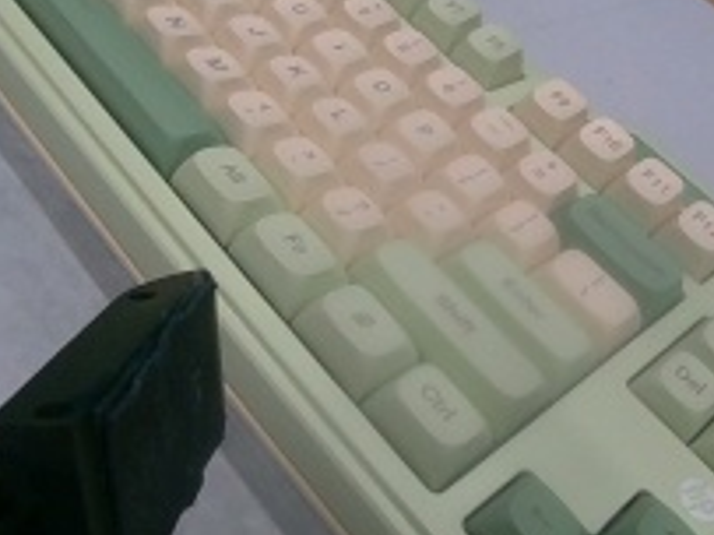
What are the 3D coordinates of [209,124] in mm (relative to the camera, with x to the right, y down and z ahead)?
(-35, -34, 187)

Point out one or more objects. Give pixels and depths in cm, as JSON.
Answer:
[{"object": "keyboard", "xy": [385, 174], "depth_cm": 19.0}]

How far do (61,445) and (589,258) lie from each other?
0.15m

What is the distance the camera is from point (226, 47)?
8.40 inches

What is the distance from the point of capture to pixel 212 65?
0.660ft

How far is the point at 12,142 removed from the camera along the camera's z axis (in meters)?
0.20

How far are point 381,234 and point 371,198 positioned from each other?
0.045 feet

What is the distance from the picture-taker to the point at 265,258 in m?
0.17

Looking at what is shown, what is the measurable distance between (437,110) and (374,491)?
11.3cm

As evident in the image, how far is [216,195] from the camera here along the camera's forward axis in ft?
0.57

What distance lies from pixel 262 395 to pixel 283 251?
31mm

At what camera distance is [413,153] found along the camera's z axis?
0.659 ft

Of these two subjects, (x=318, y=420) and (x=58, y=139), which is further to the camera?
(x=58, y=139)

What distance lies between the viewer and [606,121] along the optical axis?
22.0cm

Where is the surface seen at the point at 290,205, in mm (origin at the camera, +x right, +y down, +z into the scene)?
(-15, -14, 181)

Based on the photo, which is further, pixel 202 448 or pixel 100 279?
pixel 100 279

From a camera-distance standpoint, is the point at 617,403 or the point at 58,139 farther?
the point at 58,139

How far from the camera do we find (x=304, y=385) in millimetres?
153
